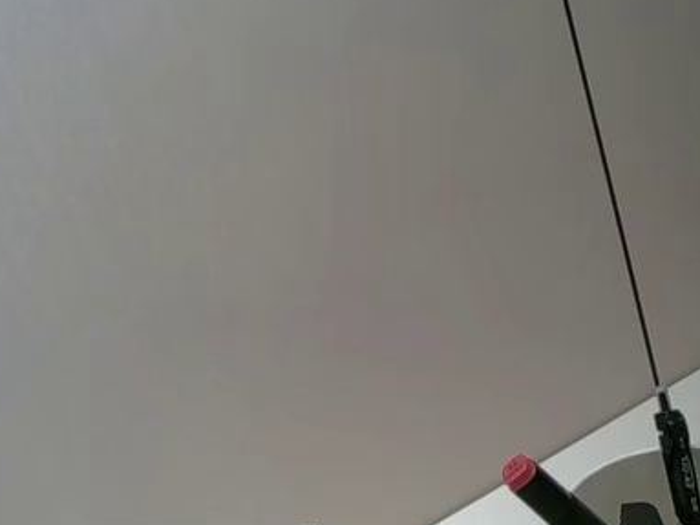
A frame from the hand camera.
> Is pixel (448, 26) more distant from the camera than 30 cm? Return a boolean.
True
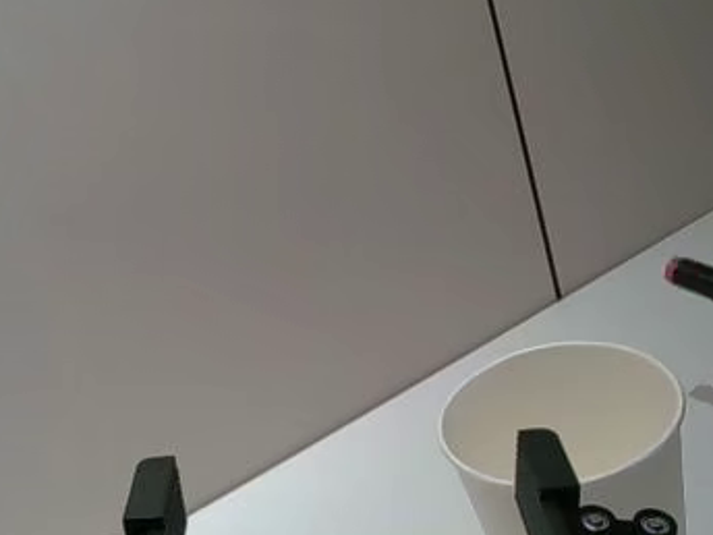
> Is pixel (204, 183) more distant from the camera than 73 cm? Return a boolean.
False
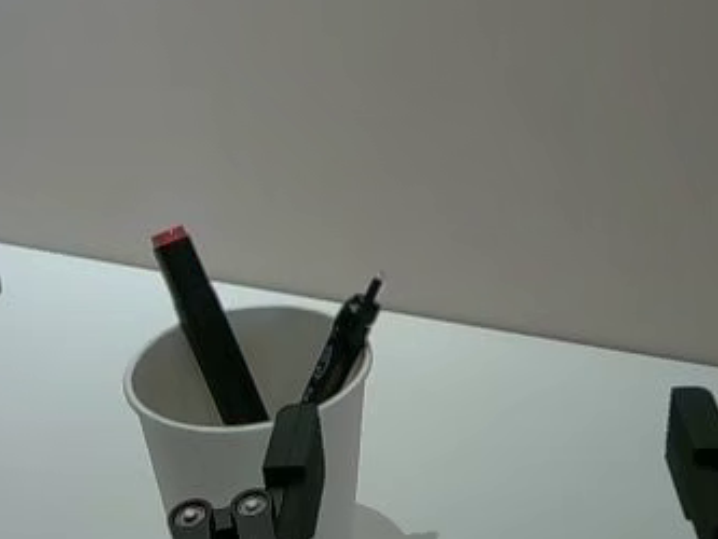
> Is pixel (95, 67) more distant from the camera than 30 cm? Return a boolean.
True
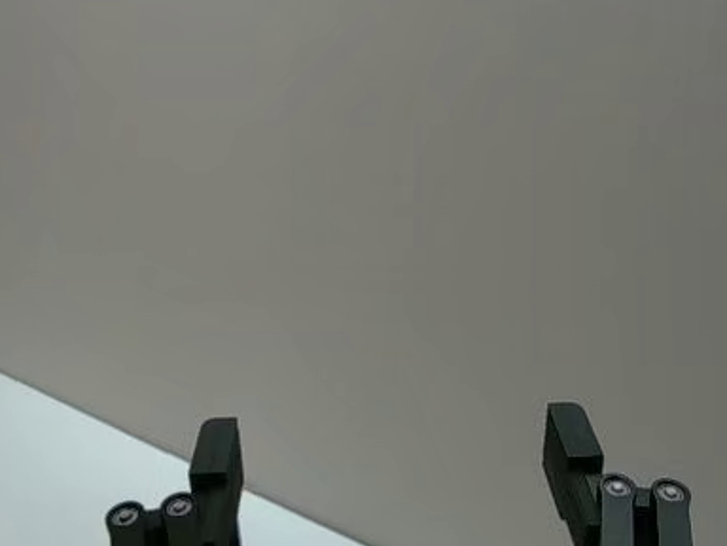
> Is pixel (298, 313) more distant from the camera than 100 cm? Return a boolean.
False
